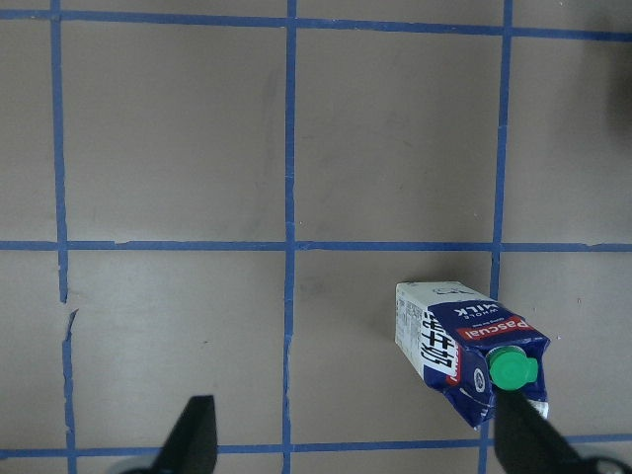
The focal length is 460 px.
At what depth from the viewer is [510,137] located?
51.4 cm

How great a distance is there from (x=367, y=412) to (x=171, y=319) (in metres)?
0.25

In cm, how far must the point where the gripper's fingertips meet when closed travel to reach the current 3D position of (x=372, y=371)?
39.0

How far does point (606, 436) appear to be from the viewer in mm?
564

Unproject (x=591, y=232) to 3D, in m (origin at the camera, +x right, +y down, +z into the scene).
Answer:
(0.317, -0.005, 0.533)

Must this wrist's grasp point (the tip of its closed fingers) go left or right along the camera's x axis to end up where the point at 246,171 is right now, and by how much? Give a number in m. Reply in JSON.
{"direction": "left", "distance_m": 0.089}

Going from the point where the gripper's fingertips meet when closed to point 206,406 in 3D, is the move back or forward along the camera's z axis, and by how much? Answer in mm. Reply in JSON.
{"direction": "back", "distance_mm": 23}

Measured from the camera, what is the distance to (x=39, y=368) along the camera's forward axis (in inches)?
19.96

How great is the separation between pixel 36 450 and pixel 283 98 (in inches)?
19.03

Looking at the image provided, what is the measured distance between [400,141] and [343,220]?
0.352ft

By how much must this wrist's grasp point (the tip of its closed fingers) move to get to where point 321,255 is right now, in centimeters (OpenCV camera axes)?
(-0.8, -3.7, 35.4)

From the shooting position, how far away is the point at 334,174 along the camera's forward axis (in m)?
0.51

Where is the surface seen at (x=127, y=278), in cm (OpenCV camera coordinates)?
(-20.8, 4.6, 50.3)

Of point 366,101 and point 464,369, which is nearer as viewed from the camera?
point 464,369

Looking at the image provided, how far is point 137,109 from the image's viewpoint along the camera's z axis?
0.48 m

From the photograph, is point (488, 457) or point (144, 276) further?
point (488, 457)

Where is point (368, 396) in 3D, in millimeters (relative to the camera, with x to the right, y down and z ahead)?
(59, 186, 536)

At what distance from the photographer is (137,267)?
0.50 meters

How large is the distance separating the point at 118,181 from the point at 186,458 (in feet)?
1.42

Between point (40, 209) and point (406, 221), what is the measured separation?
0.40m

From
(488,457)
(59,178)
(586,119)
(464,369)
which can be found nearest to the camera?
(464,369)

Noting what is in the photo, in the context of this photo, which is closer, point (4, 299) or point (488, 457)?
point (4, 299)

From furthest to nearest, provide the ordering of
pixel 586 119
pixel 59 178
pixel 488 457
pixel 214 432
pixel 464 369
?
1. pixel 488 457
2. pixel 586 119
3. pixel 59 178
4. pixel 464 369
5. pixel 214 432

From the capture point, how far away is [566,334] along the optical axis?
54.5 centimetres

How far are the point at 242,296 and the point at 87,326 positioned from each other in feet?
0.57

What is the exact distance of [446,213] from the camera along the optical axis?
0.52m

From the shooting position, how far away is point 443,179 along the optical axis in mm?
514
